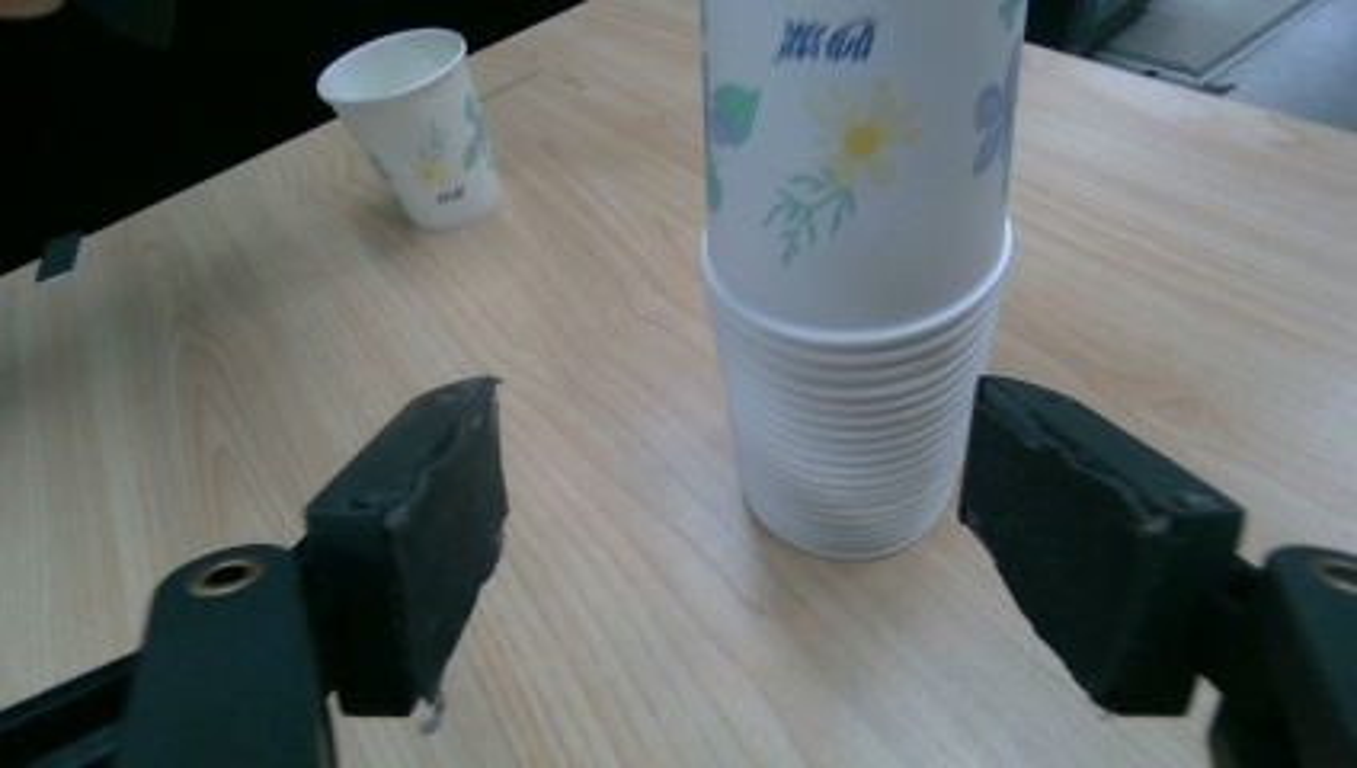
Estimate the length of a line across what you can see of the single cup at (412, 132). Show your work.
Real span ~ 6.0 cm
Edges: (361, 146), (482, 115)
Span in pixels = sqrt((482 - 361)**2 + (146 - 115)**2) = 125 px
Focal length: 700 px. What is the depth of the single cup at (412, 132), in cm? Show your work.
Distance from the camera = focal length * real span / span in pixels = 700 * 6.0 / 125 = 33.6 cm
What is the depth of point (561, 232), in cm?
35.4
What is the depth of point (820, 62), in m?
0.115
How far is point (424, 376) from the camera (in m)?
0.302
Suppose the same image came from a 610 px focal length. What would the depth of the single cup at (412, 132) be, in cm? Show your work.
Distance from the camera = focal length * real span / span in pixels = 610 * 6.0 / 125 = 29.3 cm
